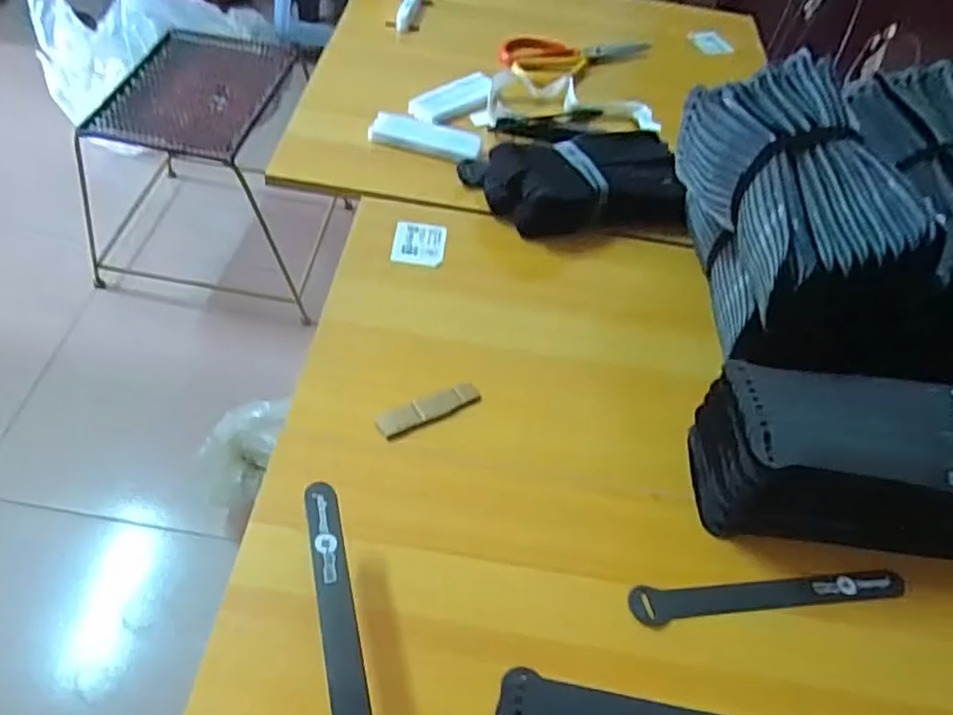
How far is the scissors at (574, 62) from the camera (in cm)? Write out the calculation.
Edge pixels: (502, 45), (647, 51)
Physical size across the view ≈ 19.2 cm
Size in the image = √((647 − 502)² + (51 − 45)²) = 145 px
Focal length ≈ 630 px
Distance from the camera = focal length × physical size / size in the image = 630 × 19.2 / 145 = 83.4 cm
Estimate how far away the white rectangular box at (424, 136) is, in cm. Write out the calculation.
Edge pixels: (371, 124), (482, 151)
Physical size across the view ≈ 12.5 cm
Size in the image = √((482 − 371)² + (151 − 124)²) = 114 px
Distance from the camera = focal length × physical size / size in the image = 630 × 12.5 / 114 = 69.1 cm
